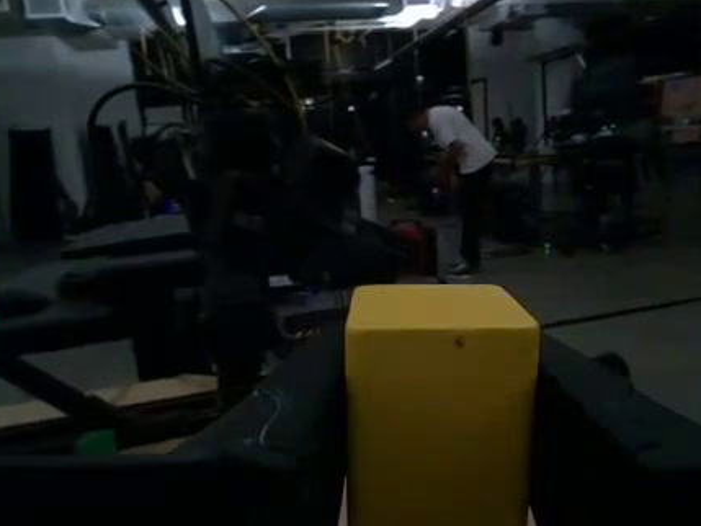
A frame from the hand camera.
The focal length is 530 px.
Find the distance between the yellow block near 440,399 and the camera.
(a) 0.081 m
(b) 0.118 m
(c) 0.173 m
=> a
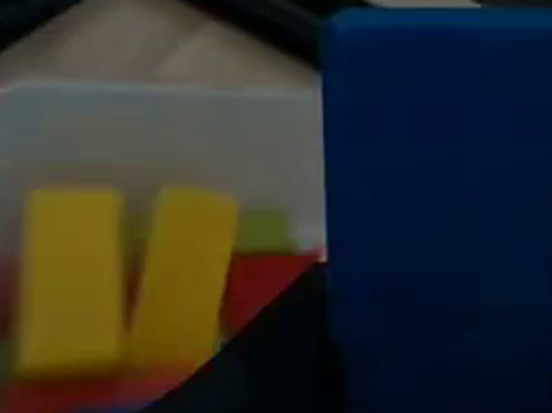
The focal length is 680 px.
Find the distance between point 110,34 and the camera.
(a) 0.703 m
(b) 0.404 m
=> b
